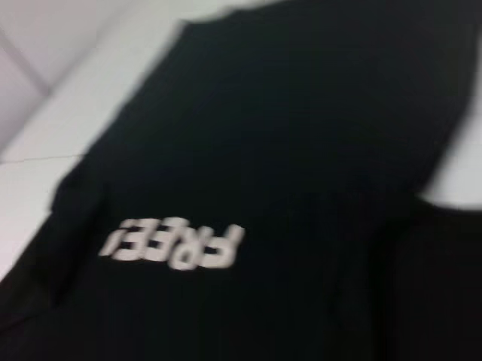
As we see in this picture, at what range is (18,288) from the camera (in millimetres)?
543

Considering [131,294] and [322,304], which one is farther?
[131,294]

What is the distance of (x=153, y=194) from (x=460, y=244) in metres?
0.35

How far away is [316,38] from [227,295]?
1.328 ft

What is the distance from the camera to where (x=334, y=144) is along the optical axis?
469mm

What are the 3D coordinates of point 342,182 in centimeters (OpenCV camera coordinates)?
(9.0, 0.1, 42.6)

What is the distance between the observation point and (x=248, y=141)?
0.54 meters

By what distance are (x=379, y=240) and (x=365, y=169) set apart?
0.09 metres

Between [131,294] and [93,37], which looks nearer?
[131,294]

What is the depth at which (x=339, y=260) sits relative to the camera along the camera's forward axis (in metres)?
0.37

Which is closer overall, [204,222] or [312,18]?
[204,222]

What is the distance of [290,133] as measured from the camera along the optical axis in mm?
517

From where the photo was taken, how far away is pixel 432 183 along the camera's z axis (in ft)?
1.24

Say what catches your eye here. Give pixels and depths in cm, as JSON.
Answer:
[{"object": "lettering", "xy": [174, 242], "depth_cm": 47.8}]

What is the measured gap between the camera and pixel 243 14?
32.74 inches

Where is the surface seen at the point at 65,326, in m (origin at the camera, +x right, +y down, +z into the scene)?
(-0.182, 0.147, 0.466)

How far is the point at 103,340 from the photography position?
429 mm

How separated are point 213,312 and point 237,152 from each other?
0.21 m
